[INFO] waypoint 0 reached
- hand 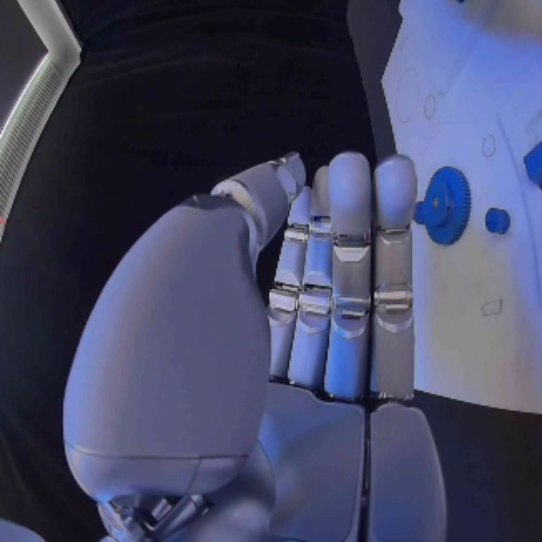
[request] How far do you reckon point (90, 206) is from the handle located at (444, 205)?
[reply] Roughly 1072 mm
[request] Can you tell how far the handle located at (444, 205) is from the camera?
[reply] Roughly 174 mm
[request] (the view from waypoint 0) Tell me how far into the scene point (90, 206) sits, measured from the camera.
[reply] Roughly 725 mm
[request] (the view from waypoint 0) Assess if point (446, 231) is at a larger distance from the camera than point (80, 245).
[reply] No
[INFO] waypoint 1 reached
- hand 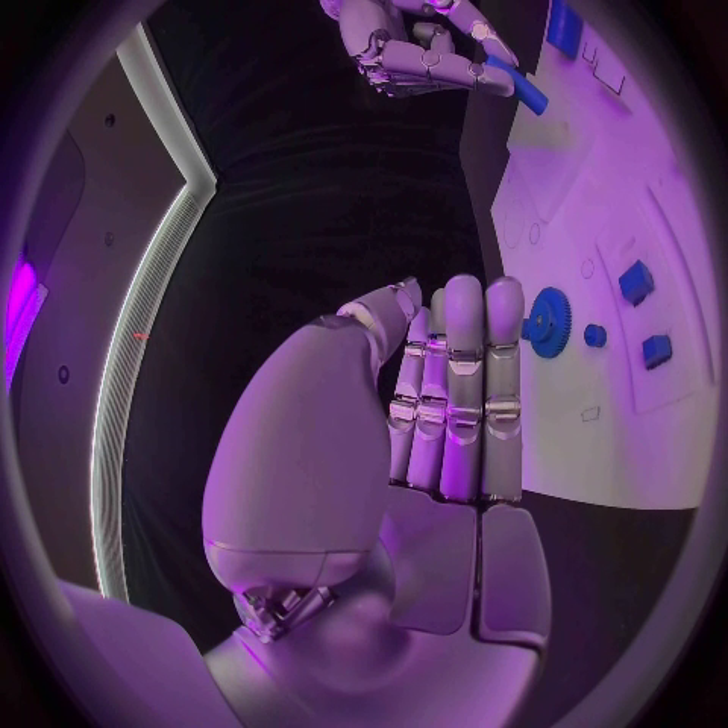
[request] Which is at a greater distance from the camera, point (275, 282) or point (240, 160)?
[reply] Point (240, 160)
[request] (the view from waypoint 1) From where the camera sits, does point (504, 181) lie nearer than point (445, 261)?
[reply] Yes
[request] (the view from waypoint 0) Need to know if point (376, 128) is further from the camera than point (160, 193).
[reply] No
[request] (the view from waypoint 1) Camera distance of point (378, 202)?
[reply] Roughly 824 mm
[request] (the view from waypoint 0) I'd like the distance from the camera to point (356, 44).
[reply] Roughly 434 mm
